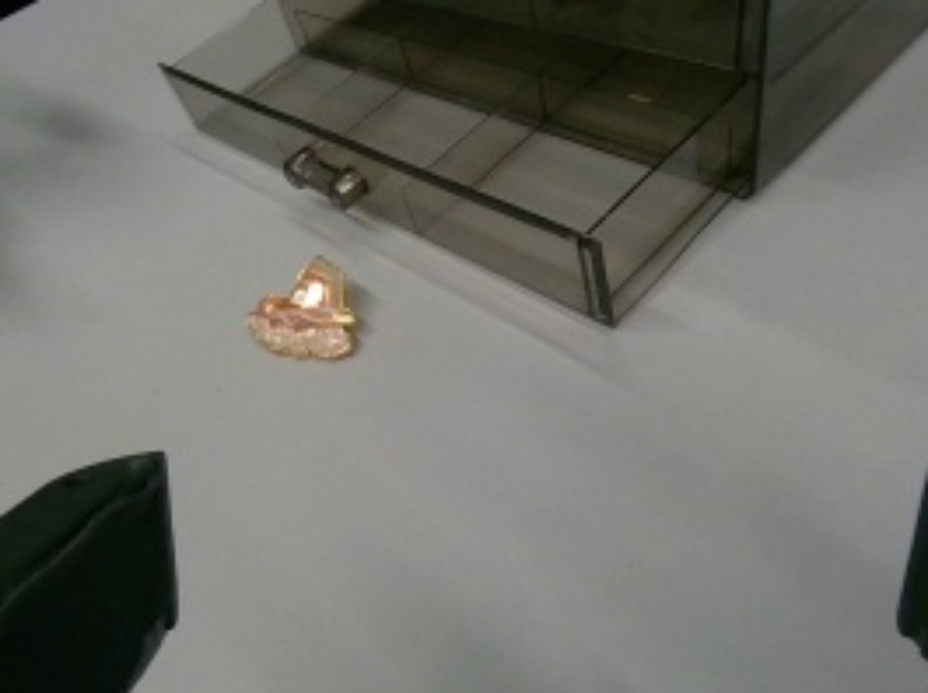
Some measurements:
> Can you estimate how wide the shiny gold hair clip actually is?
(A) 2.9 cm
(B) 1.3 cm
A
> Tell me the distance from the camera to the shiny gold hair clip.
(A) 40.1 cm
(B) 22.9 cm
B
